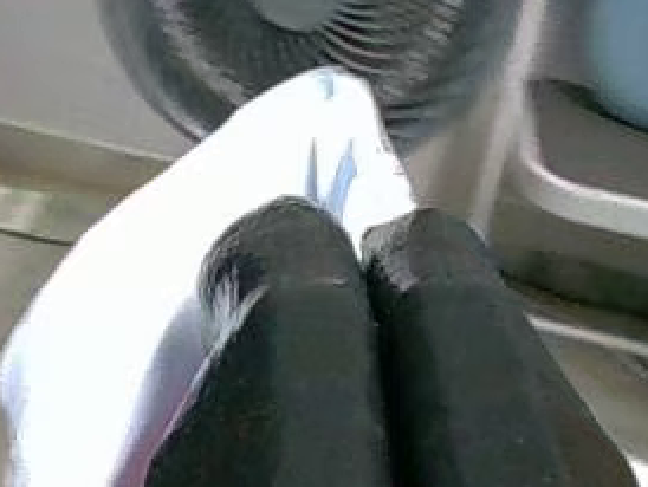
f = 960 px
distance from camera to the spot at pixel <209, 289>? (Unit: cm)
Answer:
9.4 centimeters.
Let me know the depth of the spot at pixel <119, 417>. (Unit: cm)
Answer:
10.3 centimeters.
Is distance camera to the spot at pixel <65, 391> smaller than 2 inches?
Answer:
Nope.
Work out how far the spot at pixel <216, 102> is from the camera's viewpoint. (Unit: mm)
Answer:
616 millimeters.
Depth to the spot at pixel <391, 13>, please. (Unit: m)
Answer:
0.583 meters.
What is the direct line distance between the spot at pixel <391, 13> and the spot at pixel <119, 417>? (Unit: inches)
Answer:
20.1 inches.
